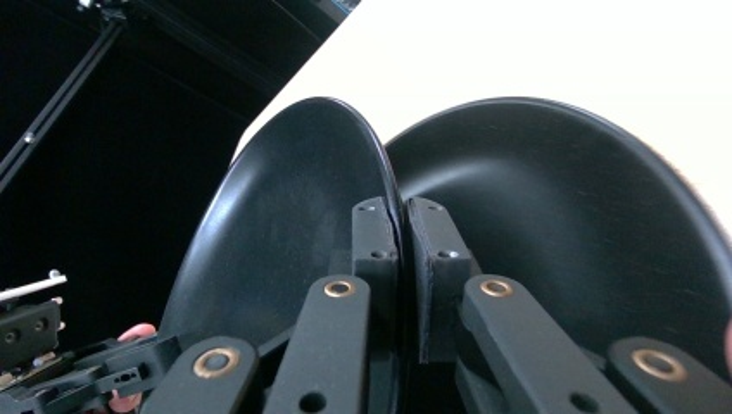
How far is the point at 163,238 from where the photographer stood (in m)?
1.30

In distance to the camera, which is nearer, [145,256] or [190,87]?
[145,256]

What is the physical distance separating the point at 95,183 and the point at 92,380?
1.22 metres

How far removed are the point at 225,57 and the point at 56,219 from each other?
792 mm

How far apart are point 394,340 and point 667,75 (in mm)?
151

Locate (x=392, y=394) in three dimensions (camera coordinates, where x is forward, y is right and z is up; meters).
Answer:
(0.078, 0.006, -0.039)

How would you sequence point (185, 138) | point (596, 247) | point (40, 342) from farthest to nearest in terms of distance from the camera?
point (185, 138) > point (40, 342) > point (596, 247)

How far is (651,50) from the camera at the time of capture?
0.15 meters

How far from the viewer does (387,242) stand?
8.3 cm

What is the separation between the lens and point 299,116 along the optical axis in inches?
7.33

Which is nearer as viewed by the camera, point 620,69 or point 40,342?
point 620,69

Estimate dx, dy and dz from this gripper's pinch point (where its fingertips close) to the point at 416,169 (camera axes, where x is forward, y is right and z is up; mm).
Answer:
(88, 19, 26)

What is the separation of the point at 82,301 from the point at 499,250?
1.36m

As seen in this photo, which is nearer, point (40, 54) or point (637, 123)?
point (637, 123)

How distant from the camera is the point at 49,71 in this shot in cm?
111.8

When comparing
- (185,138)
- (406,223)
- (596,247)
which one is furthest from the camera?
(185,138)

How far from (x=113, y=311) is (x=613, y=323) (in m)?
1.41

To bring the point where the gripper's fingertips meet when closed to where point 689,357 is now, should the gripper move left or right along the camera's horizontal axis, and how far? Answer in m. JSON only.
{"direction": "right", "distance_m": 0.038}

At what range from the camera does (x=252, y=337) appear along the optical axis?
7.72 inches

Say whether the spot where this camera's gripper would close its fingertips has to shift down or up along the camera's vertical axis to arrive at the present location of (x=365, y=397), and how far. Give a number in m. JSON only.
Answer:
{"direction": "down", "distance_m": 0.018}

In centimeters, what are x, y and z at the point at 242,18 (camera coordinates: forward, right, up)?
(139.9, -46.0, 70.7)

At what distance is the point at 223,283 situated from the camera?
0.23 meters

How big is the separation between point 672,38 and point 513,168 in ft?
0.26

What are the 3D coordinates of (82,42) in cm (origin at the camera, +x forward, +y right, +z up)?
(117.8, -89.6, 52.1)

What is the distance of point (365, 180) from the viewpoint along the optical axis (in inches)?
5.60

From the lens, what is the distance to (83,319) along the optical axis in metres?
1.12

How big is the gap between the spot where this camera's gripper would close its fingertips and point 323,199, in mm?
69
